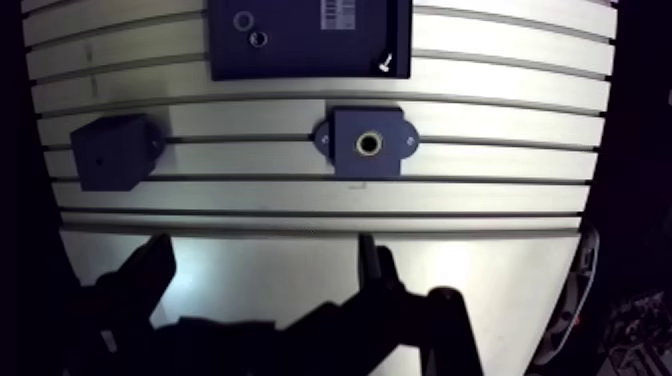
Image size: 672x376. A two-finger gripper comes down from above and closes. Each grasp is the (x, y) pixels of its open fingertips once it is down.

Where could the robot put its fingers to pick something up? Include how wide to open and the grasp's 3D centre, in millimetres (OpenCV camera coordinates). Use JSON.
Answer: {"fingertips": [[330, 169], [404, 149]], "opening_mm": 89, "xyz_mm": [41, -45, 443]}

